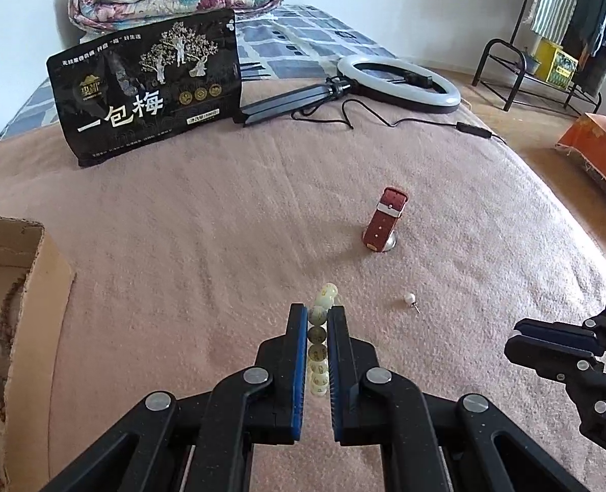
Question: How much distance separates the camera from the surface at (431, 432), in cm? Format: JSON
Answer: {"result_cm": 5.7}

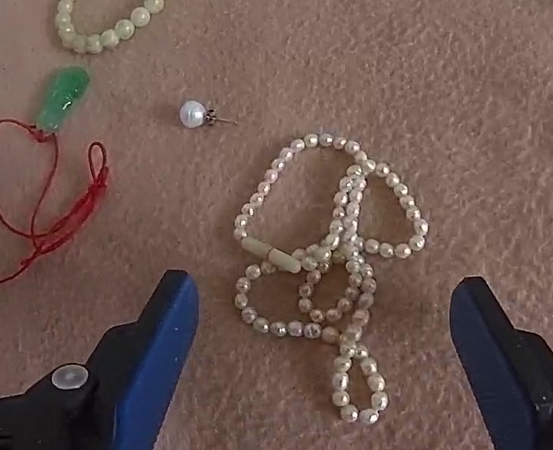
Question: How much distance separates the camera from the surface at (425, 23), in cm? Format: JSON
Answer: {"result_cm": 15.1}

